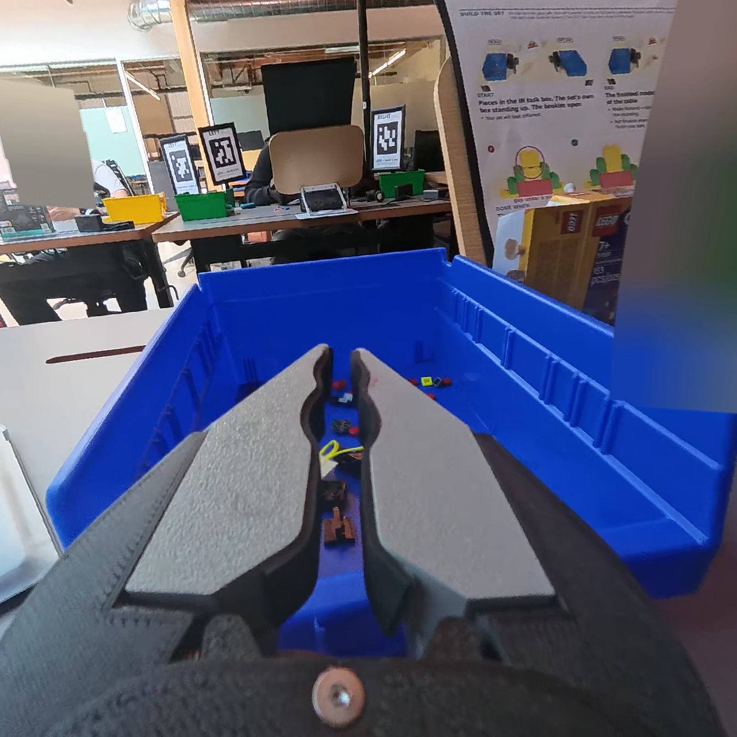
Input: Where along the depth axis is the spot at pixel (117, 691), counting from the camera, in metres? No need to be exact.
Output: around 0.05 metres
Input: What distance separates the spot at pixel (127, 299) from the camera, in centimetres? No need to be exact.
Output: around 220 centimetres
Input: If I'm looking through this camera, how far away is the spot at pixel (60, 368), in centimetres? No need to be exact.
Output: around 46 centimetres
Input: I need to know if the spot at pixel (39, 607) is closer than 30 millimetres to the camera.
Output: no
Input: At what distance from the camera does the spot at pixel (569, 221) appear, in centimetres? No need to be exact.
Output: around 32 centimetres
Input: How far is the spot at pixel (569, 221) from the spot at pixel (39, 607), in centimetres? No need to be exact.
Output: around 35 centimetres
